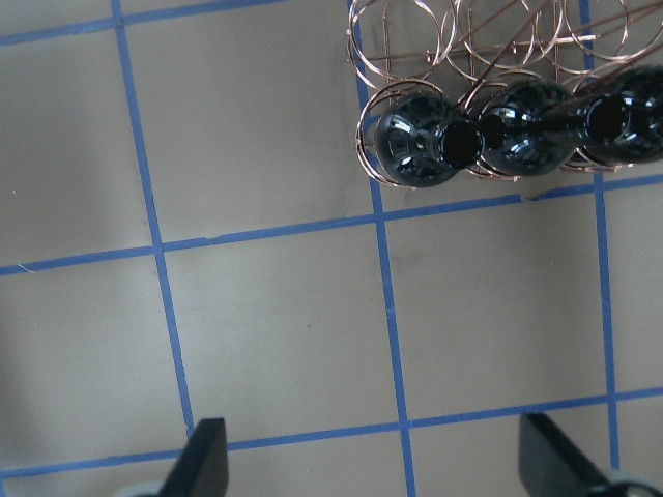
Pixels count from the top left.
camera-to-pixel <310, 208> distance - 522 millimetres
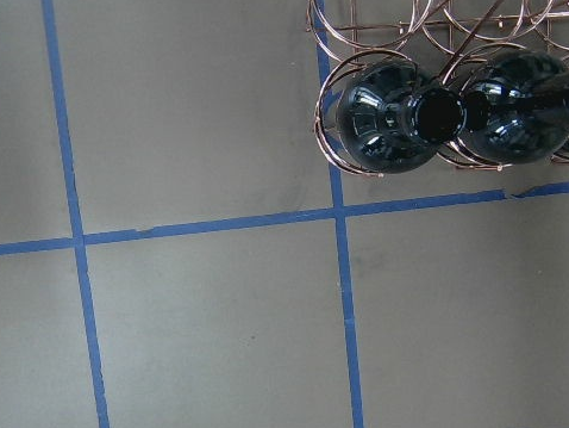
camera-to-pixel <554, 70> distance - 343 millimetres
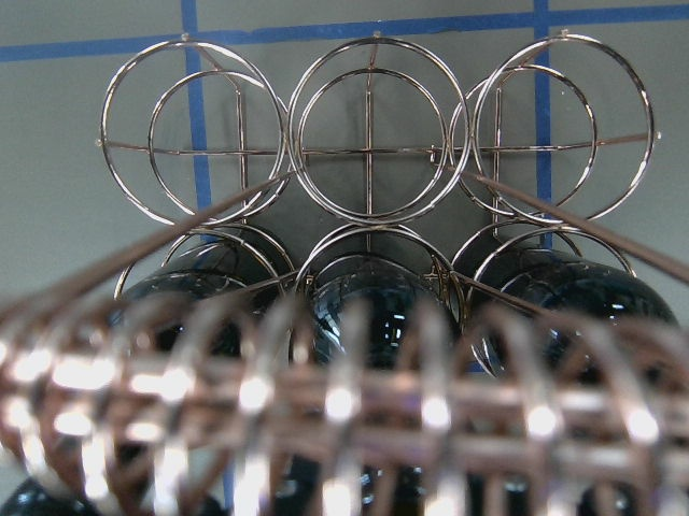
camera-to-pixel <47, 346> distance - 84 millimetres
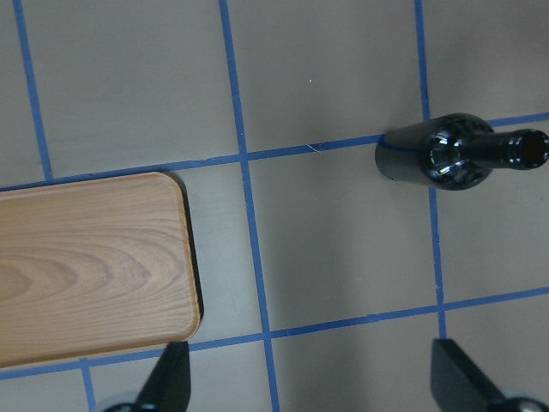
camera-to-pixel <400, 65> distance - 510 millimetres
